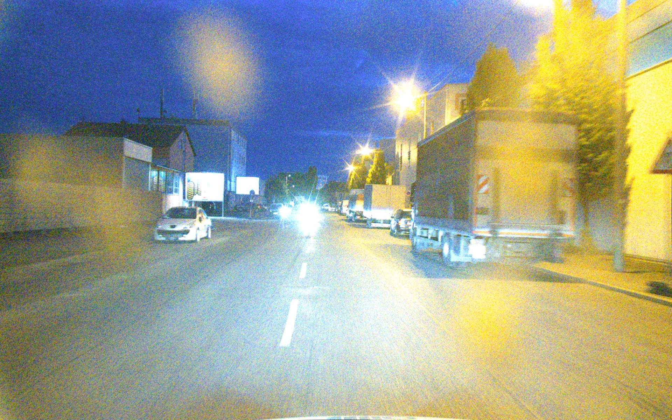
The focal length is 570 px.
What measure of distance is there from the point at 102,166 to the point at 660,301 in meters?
38.5

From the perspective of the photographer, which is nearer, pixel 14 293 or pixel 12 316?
pixel 12 316

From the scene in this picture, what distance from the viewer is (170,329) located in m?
6.79

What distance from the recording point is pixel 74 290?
33.6ft

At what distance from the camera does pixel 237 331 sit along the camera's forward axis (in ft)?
22.4

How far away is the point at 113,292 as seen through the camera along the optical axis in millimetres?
9874

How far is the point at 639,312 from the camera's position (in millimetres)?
8703

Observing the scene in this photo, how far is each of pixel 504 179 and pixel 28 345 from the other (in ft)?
34.9

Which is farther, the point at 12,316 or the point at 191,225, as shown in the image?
the point at 191,225

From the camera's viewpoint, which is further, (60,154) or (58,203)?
(60,154)

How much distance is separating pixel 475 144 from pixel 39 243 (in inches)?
618

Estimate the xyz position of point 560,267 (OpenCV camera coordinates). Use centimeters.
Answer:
(602, 159, 1553)

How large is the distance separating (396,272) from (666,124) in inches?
392

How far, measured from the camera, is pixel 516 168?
534 inches

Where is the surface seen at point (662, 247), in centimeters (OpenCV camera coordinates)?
(970, 120, 1710)

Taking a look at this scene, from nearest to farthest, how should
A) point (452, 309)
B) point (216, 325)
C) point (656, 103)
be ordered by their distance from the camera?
point (216, 325)
point (452, 309)
point (656, 103)

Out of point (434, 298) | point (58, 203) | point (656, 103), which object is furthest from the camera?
point (58, 203)

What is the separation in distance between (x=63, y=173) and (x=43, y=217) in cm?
1920

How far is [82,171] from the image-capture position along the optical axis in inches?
1597

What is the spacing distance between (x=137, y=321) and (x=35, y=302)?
2494 mm

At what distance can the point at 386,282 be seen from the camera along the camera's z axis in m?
11.6

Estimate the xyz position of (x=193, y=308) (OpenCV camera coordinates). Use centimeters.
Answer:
(-216, 141, 823)

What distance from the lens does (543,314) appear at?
8.36 meters
